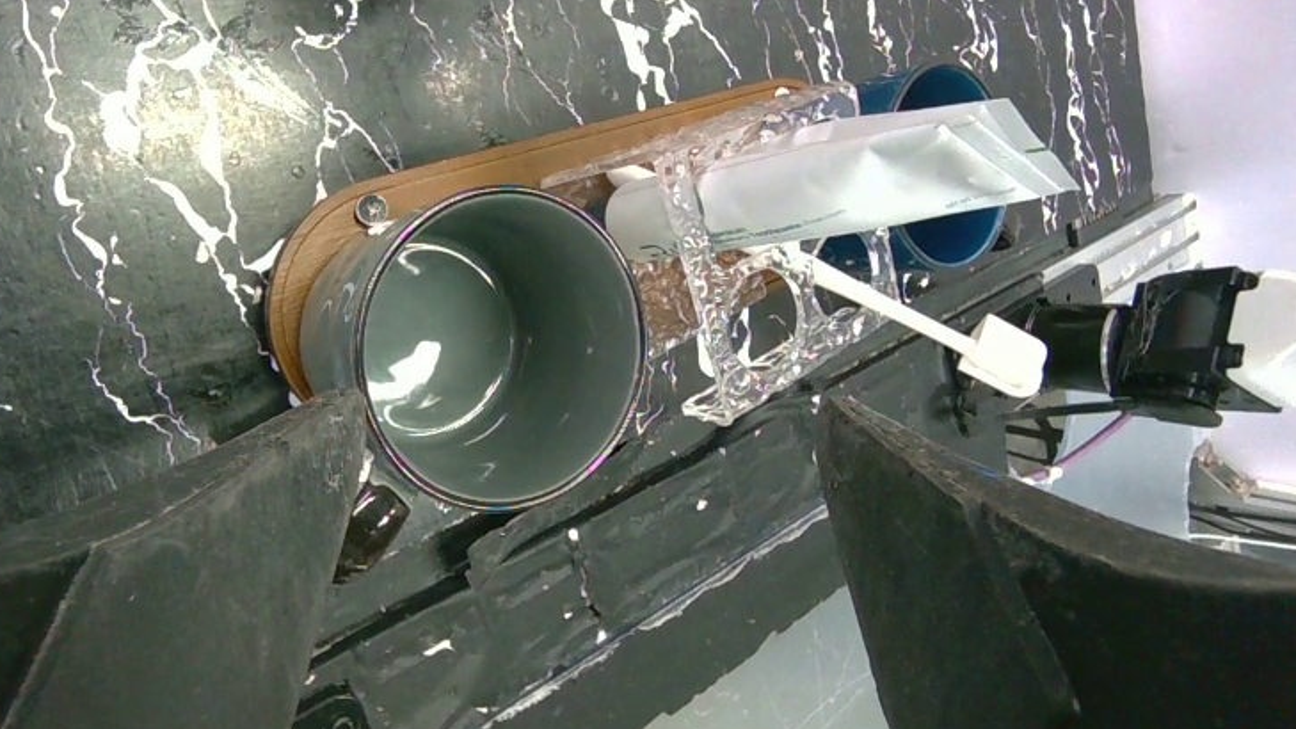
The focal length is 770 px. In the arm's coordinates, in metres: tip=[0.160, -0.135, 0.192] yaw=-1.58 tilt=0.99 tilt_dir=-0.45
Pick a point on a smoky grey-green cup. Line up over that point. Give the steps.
Smoky grey-green cup: at (493, 349)
Where the gripper would land: (362, 361)
Gap right in the picture ≈ 0.049 m
Gap up in the picture ≈ 0.002 m
Picture right, in the arm's axes = (cos(yaw), sin(yaw)) = (cos(-1.58), sin(-1.58)) = (-0.009, -1.000)
Picture up, in the arm's axes = (-sin(yaw), cos(yaw)) = (1.000, -0.009)
Move = gap right × picture right + gap up × picture up = 0.049 × (-0.009, -1.000) + 0.002 × (1.000, -0.009) = (0.002, -0.049) m
Target = tip + move = (0.160, -0.135) + (0.002, -0.049) = (0.162, -0.184) m
Length of the move = √(0.002² + (-0.049)²) = 0.049 m
Lined up before moving (within 0.02 m)? 0.049 ≥ 0.02, so no
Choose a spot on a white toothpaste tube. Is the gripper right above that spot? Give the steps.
White toothpaste tube: at (854, 178)
Where the gripper would land: (362, 361)
Gap right in the picture ≈ 0.092 m
Gap up in the picture ≈ 0.055 m
Picture right, in the arm's axes = (cos(yaw), sin(yaw)) = (cos(-1.58), sin(-1.58)) = (-0.009, -1.000)
Picture up, in the arm's axes = (-sin(yaw), cos(yaw)) = (1.000, -0.009)
Move = gap right × picture right + gap up × picture up = 0.092 × (-0.009, -1.000) + 0.055 × (1.000, -0.009) = (0.054, -0.092) m
Target = tip + move = (0.160, -0.135) + (0.054, -0.092) = (0.214, -0.227) m
Length of the move = √(0.054² + (-0.092)²) = 0.107 m
Lined up (within 0.02 m)? 0.107 ≥ 0.02, so no
